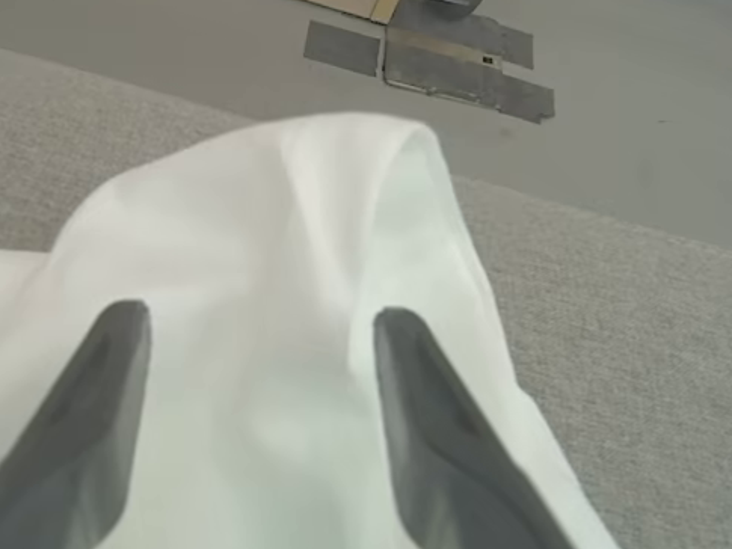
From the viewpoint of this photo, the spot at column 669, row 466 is one hundred eighty-nine millimetres away.
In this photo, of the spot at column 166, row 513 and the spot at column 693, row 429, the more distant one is the spot at column 693, row 429.
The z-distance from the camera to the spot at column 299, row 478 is one hundred forty-one millimetres.
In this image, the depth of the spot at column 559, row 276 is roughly two hundred twelve millimetres.
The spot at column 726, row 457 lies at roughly one hundred ninety-seven millimetres from the camera.
